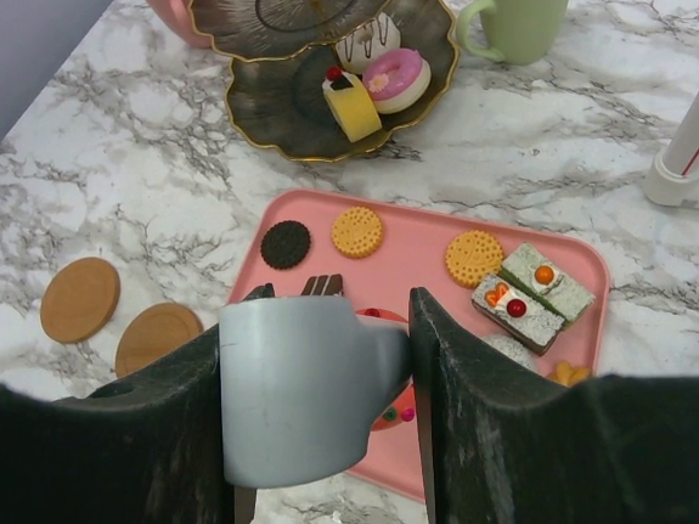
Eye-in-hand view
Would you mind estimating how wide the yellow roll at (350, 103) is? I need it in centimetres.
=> About 3.7 cm across.
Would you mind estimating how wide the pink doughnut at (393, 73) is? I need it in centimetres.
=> About 6.0 cm across.
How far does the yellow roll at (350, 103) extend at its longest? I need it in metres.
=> 0.059 m, roughly.
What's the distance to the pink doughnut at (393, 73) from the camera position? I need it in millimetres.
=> Close to 450 mm.
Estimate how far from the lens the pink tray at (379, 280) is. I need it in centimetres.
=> The depth is 41.6 cm.
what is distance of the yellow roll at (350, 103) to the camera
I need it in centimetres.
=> That's 43.6 cm.
